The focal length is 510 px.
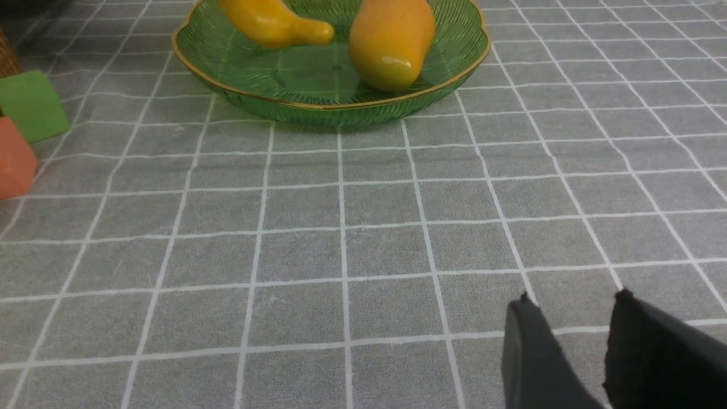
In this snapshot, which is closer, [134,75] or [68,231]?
[68,231]

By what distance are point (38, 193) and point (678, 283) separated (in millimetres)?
371

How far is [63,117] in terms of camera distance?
36.2cm

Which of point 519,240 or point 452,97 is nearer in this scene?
point 519,240

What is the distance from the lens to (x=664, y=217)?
1.000 feet

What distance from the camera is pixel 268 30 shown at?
1.374ft

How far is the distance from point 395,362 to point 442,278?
0.056 meters

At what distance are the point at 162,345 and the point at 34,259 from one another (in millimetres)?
99

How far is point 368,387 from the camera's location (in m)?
0.225

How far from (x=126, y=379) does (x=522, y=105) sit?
32.0 centimetres

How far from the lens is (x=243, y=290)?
26.4cm

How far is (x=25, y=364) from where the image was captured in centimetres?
23.3

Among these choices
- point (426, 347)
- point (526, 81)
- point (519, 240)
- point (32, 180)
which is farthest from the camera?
point (526, 81)

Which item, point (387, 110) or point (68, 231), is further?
point (387, 110)

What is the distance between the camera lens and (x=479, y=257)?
0.281 meters

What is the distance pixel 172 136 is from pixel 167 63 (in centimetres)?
11.4

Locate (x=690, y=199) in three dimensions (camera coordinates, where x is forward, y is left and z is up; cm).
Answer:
(31.6, -19.3, 0.9)

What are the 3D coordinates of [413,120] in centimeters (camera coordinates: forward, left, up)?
(37.9, -2.9, 6.9)

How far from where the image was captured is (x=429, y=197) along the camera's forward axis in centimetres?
31.6

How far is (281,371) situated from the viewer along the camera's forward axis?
230mm

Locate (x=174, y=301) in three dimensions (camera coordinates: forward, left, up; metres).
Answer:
(0.259, 0.100, -0.044)

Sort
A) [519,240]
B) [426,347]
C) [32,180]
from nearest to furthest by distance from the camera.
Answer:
1. [426,347]
2. [519,240]
3. [32,180]

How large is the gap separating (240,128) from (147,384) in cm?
19.9
